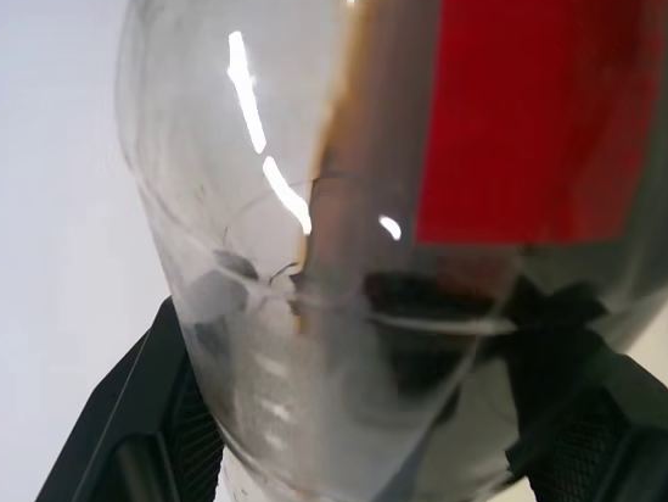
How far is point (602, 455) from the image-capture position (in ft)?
0.224

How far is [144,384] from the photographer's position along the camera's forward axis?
2.62 inches

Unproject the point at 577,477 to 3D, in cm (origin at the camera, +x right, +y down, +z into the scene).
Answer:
(3.7, 3.4, 7.3)

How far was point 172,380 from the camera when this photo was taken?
6.7 cm

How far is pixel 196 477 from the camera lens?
0.072m

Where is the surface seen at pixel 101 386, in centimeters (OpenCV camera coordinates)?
(-3.4, 2.0, 6.8)

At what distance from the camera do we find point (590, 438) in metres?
0.070

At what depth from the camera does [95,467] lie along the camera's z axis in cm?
5.8

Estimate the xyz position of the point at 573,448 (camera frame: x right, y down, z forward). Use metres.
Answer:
(0.036, 0.030, 0.073)

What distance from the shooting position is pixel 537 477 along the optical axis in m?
0.081

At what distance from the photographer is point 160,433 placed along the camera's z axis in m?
0.063

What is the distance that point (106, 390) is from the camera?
67 millimetres
